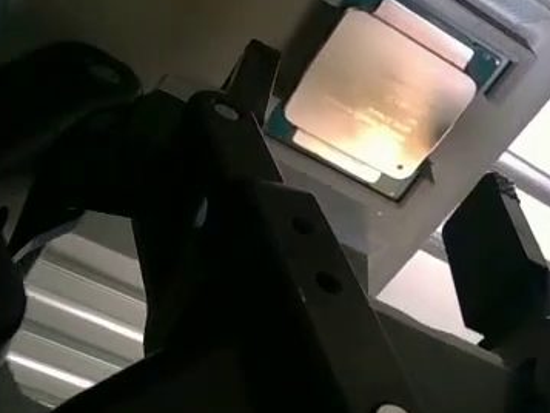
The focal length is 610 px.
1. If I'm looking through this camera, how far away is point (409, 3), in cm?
~14.9 cm
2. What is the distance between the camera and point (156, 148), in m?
~0.109 m
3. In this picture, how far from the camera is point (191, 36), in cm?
~17.1 cm
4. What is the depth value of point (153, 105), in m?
~0.111 m
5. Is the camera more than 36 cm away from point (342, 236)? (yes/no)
no
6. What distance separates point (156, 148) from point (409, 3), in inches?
~3.1 in
